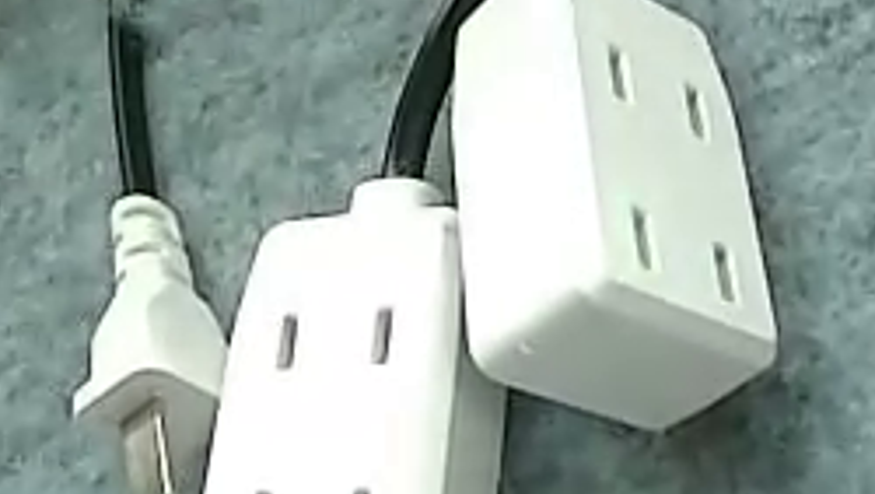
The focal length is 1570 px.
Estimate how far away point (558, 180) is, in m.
0.162
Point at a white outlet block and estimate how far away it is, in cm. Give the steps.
Location: (330, 432)
Edges: (224, 383), (503, 412)
Span in pixels = √((503 − 224)² + (412 − 383)²) = 281 px
Physical span ≈ 3.2 cm
Depth = focal length × physical span / span in pixels = 1570 × 3.2 / 281 = 17.9 cm
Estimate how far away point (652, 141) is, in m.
0.169
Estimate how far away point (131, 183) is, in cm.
22.1
